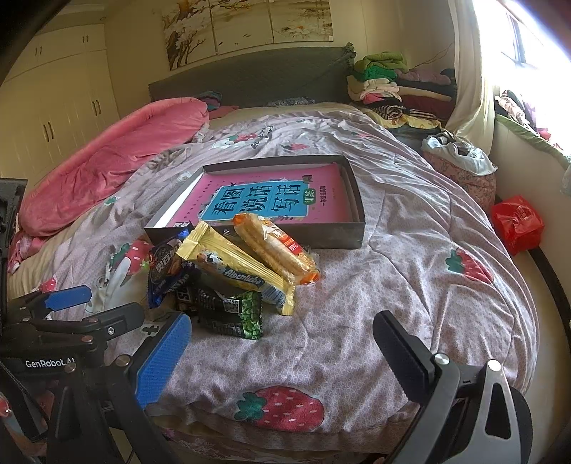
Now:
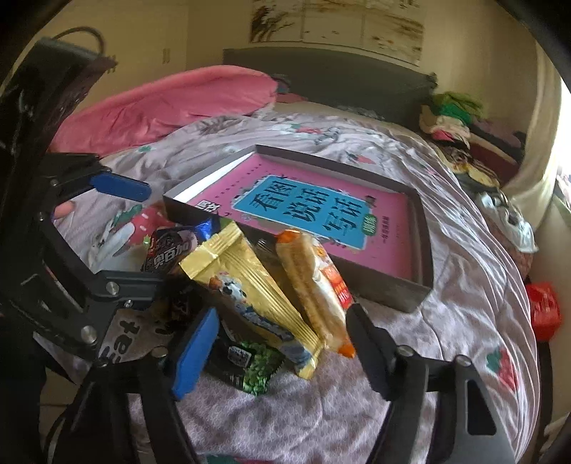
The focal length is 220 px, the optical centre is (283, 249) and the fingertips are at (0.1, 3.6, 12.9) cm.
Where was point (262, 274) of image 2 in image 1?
[229, 244]
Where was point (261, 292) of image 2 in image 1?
[231, 255]
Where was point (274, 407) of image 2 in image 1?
[271, 340]
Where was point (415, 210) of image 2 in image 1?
[346, 172]
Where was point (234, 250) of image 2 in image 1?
[207, 235]
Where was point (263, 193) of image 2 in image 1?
[220, 202]
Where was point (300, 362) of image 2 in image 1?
[277, 301]
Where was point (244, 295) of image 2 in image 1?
[221, 259]
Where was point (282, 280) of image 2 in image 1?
[246, 249]
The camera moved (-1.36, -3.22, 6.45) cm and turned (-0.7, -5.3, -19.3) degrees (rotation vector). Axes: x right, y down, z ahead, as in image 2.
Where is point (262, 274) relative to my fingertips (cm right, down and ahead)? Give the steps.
Same point in image 1: (229, 244)
Lens distortion: small
Corrected for the turn = (229, 244) rotated by (0.7, 5.3, 19.3) degrees = (255, 228)
Shift in y = 228 - 274 = -46 px
Pixels from centre = 228 - 249 = -21 px
Depth = (focal length * move down - pixels from centre * move ahead) / shift = (220 * (-3.22) - (-21) * 6.45) / (-46) = (-708.4 - (-135.45)) / (-46) = -572.95 / (-46) = 12.5 cm
Right of the camera = (x - centre x) * depth / focal length = (262 - 283) * 12.5 / 220 = -1.2 cm
Down from the camera = (y - centre y) * depth / focal length = (274 - 249) * 12.5 / 220 = 1.4 cm
From the fingertips = (right, down, depth) - fingertips = (-1.2, 1.4, 12.5) - (0.1, 3.6, 12.9) = (-1.3, -2.2, -0.4) cm
Would the fingertips close on that exact spot? no
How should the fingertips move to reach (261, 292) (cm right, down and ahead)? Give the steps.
Same point in image 1: (231, 255)
Lens distortion: small
Corrected for the turn = (231, 255) rotated by (0.7, 5.3, 19.3) degrees = (253, 238)
Shift in y = 238 - 292 = -54 px
Pixels from centre = 238 - 249 = -11 px
Depth = (focal length * move down - pixels from centre * move ahead) / shift = (220 * (-3.22) - (-11) * 6.45) / (-54) = (-708.4 - (-70.95)) / (-54) = -637.45 / (-54) = 11.8 cm
Right of the camera = (x - centre x) * depth / focal length = (261 - 283) * 11.8 / 220 = -1.2 cm
Down from the camera = (y - centre y) * depth / focal length = (292 - 249) * 11.8 / 220 = 2.3 cm
From the fingertips = (right, down, depth) - fingertips = (-1.2, 2.3, 11.8) - (0.1, 3.6, 12.9) = (-1.3, -1.3, -1.1) cm
Would the fingertips close on that exact spot? maybe
